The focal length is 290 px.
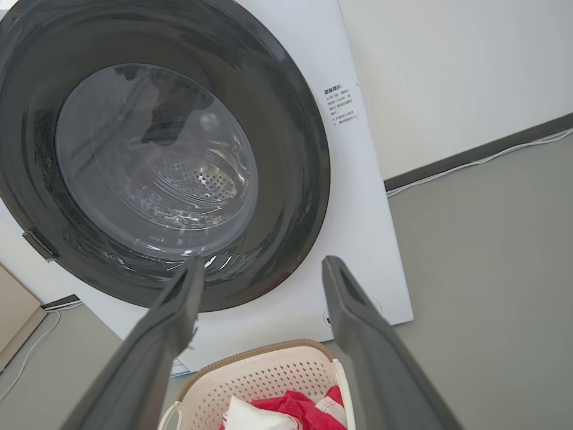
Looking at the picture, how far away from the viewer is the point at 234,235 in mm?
497

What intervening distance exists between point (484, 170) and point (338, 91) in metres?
0.87

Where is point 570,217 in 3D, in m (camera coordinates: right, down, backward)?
(0.682, 0.006, -0.743)

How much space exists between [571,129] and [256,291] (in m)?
1.21

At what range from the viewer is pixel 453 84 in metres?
1.03

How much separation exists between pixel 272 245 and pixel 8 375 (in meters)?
1.44

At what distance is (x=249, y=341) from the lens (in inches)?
25.20

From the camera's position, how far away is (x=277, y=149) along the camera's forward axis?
1.346 feet

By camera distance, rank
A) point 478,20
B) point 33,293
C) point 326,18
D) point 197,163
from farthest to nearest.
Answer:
point 33,293 > point 478,20 > point 197,163 > point 326,18

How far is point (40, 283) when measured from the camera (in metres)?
1.34

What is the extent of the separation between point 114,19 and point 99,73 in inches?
2.90

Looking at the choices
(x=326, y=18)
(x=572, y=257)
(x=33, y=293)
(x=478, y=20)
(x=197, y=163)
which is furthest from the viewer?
(x=33, y=293)

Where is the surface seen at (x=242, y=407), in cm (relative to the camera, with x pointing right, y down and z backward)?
(-7.5, 32.6, -46.7)

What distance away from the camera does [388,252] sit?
1.812 feet

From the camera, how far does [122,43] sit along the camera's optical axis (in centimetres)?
34.2

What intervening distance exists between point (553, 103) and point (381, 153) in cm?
60.0

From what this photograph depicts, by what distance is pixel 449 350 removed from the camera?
22.19 inches

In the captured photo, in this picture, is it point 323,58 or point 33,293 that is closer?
point 323,58

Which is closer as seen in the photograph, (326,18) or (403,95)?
(326,18)

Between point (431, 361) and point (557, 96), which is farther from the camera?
point (557, 96)

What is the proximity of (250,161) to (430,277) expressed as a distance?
0.55m

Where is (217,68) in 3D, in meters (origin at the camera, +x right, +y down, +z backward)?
(-0.083, -0.174, -0.357)

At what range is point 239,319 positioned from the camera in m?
0.60
